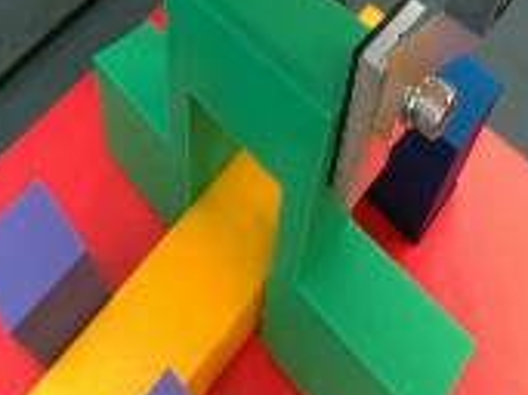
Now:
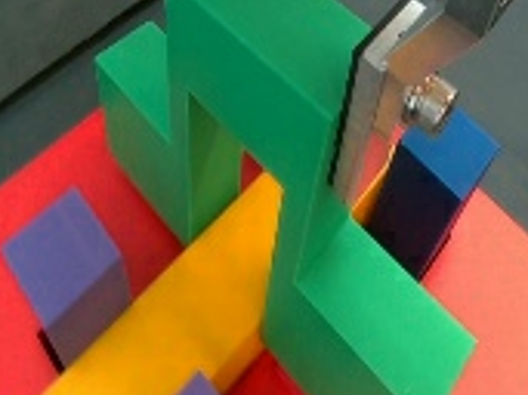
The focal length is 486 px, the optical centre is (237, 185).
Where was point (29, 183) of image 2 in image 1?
[12, 172]
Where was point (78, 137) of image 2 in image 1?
[61, 118]
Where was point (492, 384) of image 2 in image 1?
[503, 347]
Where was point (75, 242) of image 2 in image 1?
[39, 240]
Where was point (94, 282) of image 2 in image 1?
[58, 281]
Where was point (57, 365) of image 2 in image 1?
[45, 358]
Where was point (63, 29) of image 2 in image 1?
[49, 2]
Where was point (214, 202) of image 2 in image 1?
[194, 178]
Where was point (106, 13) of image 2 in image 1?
out of view
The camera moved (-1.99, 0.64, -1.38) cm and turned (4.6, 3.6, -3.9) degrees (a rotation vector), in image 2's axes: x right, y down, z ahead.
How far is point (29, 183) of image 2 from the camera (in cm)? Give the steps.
Match in image 1: (12, 172)
Lens distortion: small
With the camera's turn undone = (12, 172) rotated by (-4.6, -3.6, 3.9) degrees = (-26, 194)
Shift in x = -26 − 29 = -55 px
Pixels from centre = -26 − 237 = -263 px
Depth = (focal length × move right − pixels from centre × move ahead) / shift = (486 × (-1.99) − (-263) × (-1.38)) / (-55) = (-967.14 − 362.94) / (-55) = -1330.08 / (-55) = 24.2 cm
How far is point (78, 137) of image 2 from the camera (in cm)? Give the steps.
Match in image 1: (61, 118)
Lens distortion: small, but non-square pixels can throw off triangulation
Estimated depth ≈ 25.4 cm
